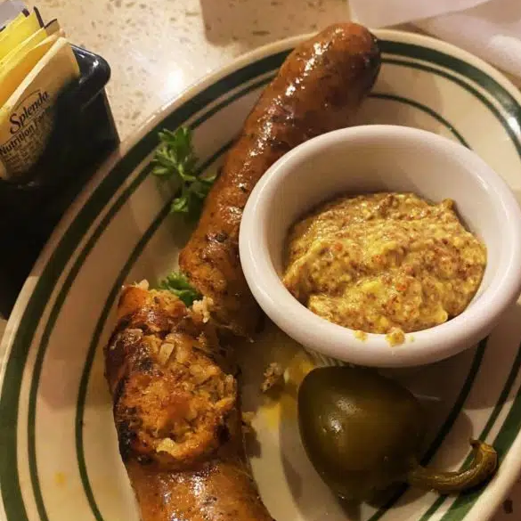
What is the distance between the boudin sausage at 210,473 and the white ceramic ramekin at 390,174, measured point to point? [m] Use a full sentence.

The white ceramic ramekin at 390,174 lies at a distance from the boudin sausage at 210,473 of about 0.110 m.

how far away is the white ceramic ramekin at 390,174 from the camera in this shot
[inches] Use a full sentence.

The distance between the lens and the white ceramic ramekin at 390,174 is 13.8 in.

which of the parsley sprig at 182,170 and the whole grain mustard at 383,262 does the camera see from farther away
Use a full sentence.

Looking at the parsley sprig at 182,170 and the whole grain mustard at 383,262, the one further back is the parsley sprig.

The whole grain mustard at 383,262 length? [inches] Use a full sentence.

Lengthwise, the whole grain mustard at 383,262 comes in at around 2.2 in.

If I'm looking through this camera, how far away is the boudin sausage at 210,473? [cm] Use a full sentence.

The estimated depth of the boudin sausage at 210,473 from the camera is 30.1 cm.

